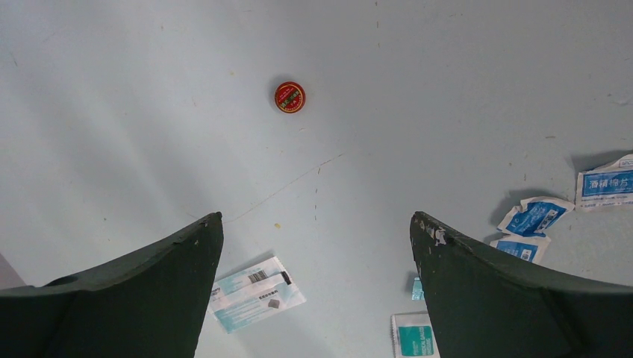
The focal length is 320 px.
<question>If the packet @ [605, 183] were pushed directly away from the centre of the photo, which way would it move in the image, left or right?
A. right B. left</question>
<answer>A.</answer>
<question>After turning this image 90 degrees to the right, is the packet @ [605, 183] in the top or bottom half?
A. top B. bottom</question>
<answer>B.</answer>
